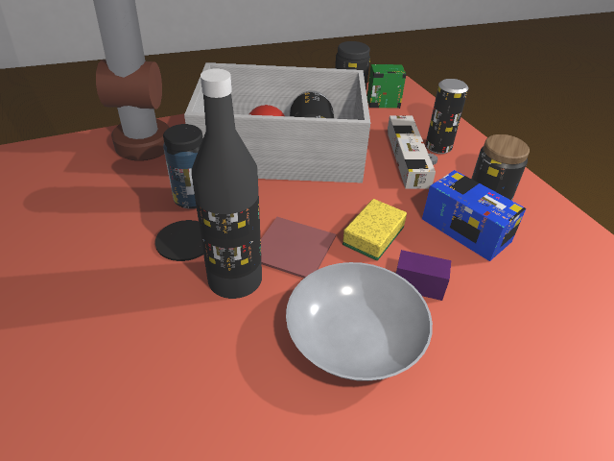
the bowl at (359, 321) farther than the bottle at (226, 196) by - 4 inches
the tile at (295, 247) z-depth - 29 inches
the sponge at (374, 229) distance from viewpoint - 29 inches
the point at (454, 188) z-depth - 30 inches
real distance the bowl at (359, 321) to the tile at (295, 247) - 6 inches
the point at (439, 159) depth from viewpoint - 37 inches
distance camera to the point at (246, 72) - 37 inches
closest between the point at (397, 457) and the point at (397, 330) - the point at (397, 457)
